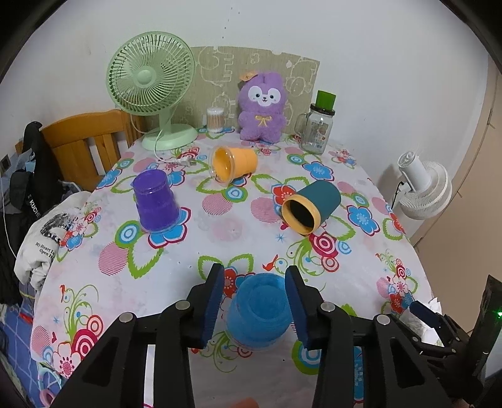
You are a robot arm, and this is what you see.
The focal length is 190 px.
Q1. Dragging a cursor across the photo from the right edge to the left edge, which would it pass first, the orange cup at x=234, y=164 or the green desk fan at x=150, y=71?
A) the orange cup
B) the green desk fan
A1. A)

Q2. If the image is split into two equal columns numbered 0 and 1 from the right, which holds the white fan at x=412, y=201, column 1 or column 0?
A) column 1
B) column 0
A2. B)

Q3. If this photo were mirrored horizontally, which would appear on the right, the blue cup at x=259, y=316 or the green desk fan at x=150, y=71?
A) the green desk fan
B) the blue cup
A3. A)

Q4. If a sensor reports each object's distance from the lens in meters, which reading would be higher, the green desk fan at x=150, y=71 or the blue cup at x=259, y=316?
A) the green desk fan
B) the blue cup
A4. A)

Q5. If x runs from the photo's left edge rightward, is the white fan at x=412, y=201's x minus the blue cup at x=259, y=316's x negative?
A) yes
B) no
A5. B)

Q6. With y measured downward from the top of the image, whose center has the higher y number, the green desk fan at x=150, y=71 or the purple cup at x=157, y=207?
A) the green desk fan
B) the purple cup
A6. B)

